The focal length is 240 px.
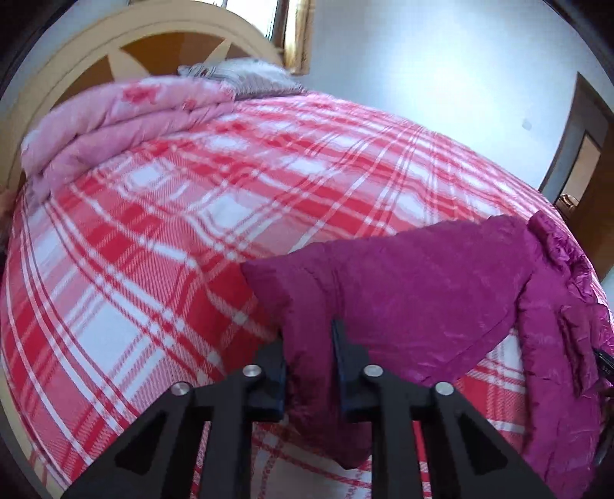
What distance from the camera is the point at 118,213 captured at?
7.25 inches

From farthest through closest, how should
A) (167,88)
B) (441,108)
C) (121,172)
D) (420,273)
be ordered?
(441,108) > (167,88) > (121,172) > (420,273)

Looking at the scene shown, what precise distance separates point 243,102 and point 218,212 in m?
0.677

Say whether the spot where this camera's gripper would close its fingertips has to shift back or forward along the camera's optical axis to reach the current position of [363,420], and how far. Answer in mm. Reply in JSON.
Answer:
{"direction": "back", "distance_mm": 66}

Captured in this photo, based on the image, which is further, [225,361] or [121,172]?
[121,172]

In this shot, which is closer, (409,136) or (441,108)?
(409,136)

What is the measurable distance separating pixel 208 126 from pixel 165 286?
0.434m

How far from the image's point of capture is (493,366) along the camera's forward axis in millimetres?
141

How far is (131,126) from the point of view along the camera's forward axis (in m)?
0.290

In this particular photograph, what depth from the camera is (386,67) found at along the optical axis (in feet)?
4.593

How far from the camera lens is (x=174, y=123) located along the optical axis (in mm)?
382

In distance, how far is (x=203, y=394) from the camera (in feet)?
0.217

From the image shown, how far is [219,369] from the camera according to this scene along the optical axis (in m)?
0.116

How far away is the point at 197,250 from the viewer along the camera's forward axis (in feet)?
0.550

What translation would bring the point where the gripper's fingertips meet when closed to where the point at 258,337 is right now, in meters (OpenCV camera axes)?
(-0.030, 0.010, 0.004)

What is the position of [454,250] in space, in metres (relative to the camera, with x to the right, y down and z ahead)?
(0.152, -0.014, 0.213)

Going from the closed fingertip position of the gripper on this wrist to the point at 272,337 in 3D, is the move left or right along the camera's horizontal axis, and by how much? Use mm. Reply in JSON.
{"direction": "left", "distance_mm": 22}

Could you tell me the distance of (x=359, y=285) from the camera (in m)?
0.161

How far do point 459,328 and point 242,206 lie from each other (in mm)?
225

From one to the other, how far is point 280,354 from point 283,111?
0.687 m

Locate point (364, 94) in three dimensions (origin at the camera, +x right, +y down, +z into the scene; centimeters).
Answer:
(48.9, -148.5, 164.9)

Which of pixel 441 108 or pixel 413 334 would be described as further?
pixel 441 108

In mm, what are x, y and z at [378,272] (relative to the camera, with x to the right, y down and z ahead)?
(52, 7, 174)

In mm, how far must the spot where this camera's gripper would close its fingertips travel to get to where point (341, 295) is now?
32

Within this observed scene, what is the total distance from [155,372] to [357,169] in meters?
0.353

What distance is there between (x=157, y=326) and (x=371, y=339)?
13.4 cm

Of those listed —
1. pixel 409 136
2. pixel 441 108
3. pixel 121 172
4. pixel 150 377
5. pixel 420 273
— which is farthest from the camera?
pixel 441 108
